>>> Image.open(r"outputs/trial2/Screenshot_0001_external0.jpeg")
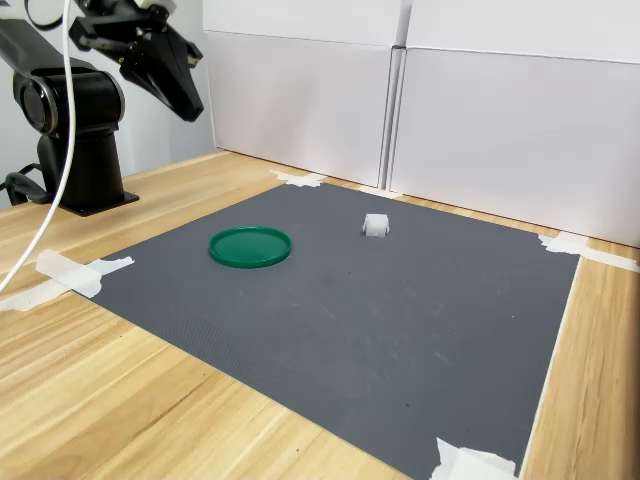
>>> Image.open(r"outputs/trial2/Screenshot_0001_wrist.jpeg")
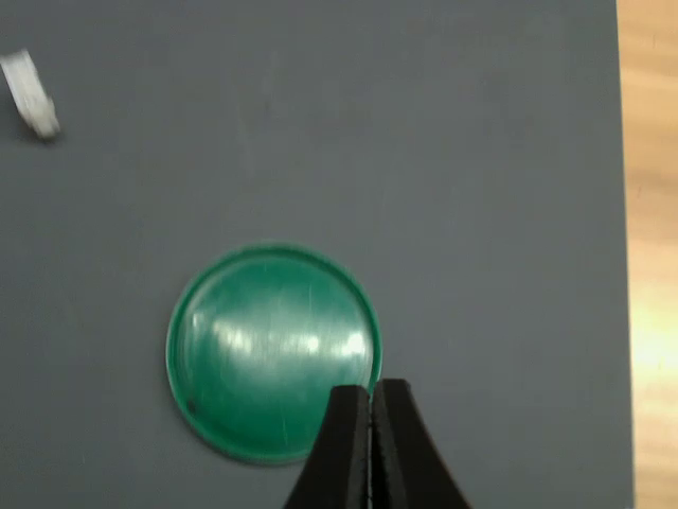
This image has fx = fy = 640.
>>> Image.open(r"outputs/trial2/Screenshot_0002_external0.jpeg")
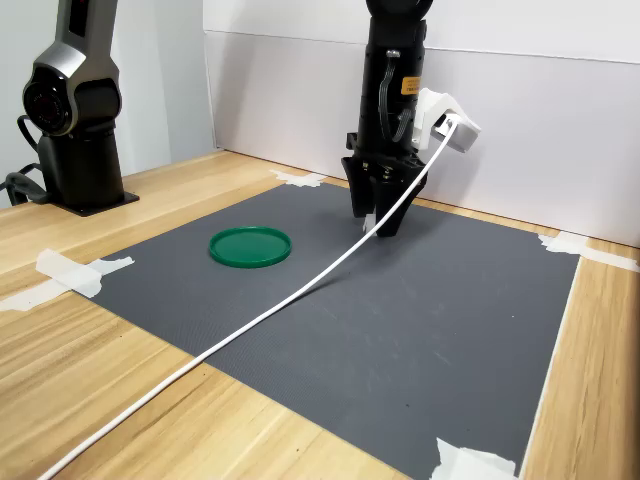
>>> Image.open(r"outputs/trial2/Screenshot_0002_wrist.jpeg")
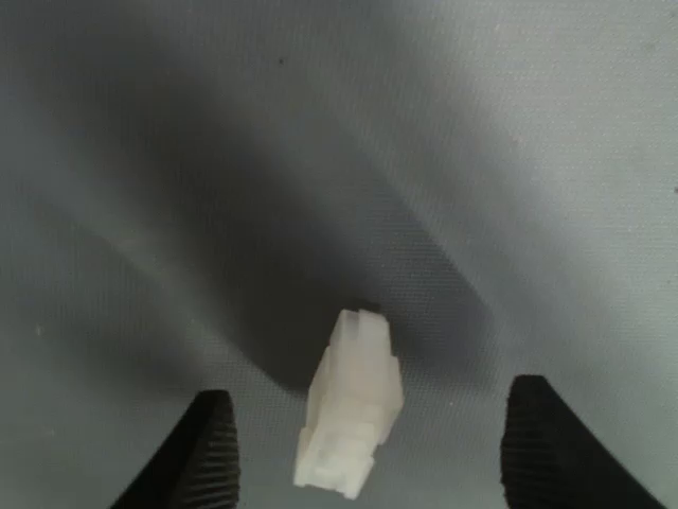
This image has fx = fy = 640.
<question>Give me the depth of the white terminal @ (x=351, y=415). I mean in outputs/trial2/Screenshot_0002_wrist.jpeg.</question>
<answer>The estimated depth of the white terminal @ (x=351, y=415) from the camera is 10.8 centimeters.</answer>
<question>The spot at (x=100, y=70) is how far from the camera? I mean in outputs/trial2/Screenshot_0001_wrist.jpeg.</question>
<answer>The estimated depth of the spot at (x=100, y=70) from the camera is 30.1 centimeters.</answer>
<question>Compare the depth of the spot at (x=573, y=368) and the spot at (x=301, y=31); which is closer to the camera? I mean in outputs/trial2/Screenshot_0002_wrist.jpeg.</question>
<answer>The nearer to the camera, of the spot at (x=573, y=368) and the spot at (x=301, y=31), is the spot at (x=301, y=31).</answer>
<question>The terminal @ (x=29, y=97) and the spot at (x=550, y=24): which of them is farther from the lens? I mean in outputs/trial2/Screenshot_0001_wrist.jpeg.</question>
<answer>Seen from the camera, of the terminal @ (x=29, y=97) and the spot at (x=550, y=24) the further one is the spot at (x=550, y=24).</answer>
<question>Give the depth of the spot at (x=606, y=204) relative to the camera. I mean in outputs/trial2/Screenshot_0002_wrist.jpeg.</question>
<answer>In camera coordinates, the spot at (x=606, y=204) has a depth of 11.6 centimeters.</answer>
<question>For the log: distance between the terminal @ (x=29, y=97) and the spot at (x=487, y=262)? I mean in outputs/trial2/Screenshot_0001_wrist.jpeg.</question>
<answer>A string stretched from the terminal @ (x=29, y=97) to the spot at (x=487, y=262) would measure 20.8 centimeters.</answer>
